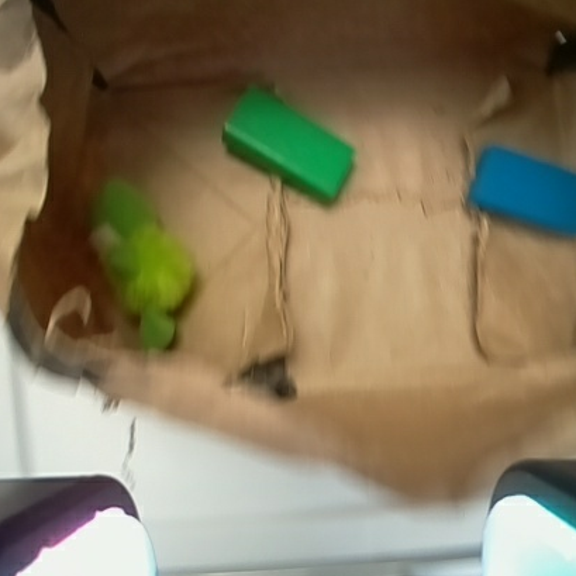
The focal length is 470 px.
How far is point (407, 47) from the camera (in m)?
0.24
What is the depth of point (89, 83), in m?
0.23
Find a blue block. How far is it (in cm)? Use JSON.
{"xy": [518, 188], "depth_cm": 23.5}
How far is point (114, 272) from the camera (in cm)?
22.1
